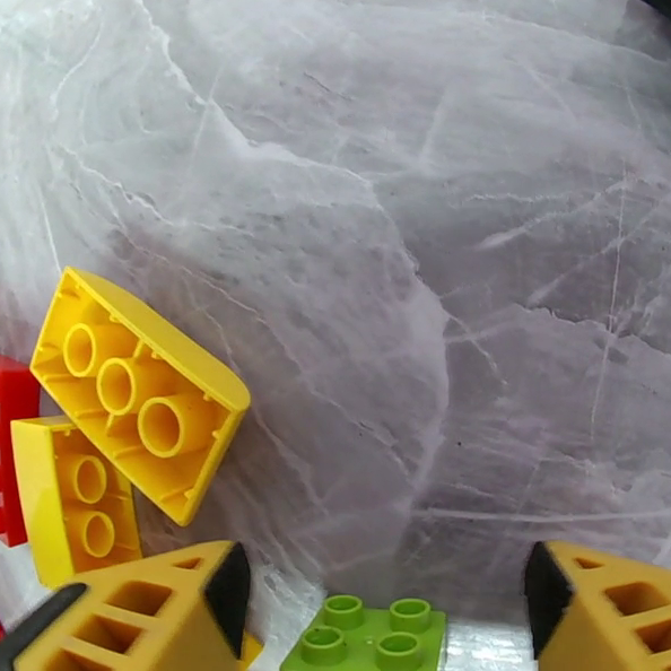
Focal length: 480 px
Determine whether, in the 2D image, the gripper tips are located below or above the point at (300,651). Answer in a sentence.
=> In the 2D image, the gripper tips are above the point at (300,651).
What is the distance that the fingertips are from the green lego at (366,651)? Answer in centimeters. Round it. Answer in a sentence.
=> The green lego at (366,651) sits 2 cm from the gripper's fingertips.
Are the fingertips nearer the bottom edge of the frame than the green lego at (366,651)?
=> No.
